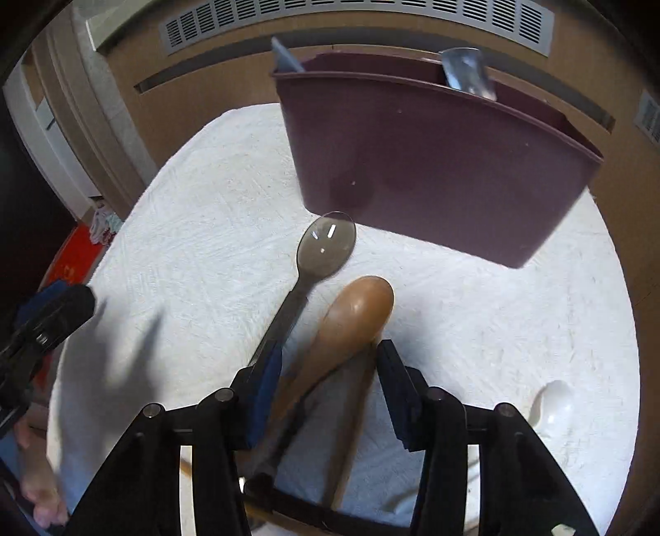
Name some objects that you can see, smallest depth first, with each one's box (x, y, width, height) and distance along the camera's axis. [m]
purple plastic bin: [273, 52, 329, 216]; 0.112 m
brown wooden spoon: [270, 276, 124, 147]; 0.126 m
gray utensil handle: [248, 279, 64, 87]; 0.144 m
transparent gray plastic spoon: [249, 212, 107, 154]; 0.154 m

